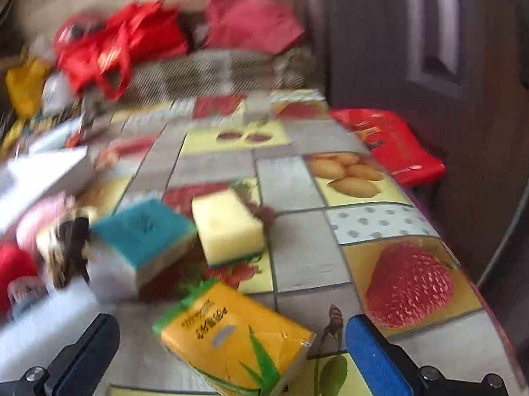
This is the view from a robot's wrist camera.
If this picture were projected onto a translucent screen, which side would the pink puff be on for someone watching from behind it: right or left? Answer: right
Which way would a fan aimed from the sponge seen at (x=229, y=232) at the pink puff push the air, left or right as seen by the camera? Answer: left
